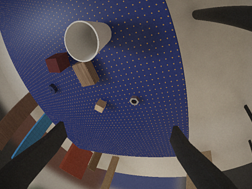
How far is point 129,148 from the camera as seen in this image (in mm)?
586

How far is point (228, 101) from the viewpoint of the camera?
3.465 ft

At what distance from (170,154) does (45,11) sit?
0.816m

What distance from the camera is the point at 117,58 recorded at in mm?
294

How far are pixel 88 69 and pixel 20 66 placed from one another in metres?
0.510

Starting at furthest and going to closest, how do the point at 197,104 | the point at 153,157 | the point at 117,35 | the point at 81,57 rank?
the point at 153,157 → the point at 197,104 → the point at 117,35 → the point at 81,57

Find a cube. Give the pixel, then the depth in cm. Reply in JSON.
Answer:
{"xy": [100, 105], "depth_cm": 38.7}

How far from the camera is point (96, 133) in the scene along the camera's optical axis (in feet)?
1.898

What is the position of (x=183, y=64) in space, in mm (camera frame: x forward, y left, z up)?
(1003, -552, 286)

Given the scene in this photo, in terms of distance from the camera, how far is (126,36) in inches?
9.90

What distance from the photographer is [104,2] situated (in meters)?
0.210

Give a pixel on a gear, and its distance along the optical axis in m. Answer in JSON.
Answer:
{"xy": [53, 88], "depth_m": 0.429}

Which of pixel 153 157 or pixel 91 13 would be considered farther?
pixel 153 157

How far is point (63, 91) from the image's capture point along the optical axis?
1.455 ft

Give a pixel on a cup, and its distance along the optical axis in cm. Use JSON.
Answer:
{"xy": [86, 39], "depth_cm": 25.4}

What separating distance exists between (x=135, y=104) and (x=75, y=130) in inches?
18.71

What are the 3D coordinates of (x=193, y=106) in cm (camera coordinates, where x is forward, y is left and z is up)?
(126.2, -81.9, -15.7)

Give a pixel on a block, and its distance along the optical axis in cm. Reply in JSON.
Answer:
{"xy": [86, 73], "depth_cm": 31.2}

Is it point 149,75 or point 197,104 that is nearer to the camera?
point 149,75

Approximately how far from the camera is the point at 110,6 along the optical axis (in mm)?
213

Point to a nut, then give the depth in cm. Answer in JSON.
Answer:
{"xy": [134, 101], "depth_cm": 36.3}

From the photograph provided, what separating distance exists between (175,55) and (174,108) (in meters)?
0.169
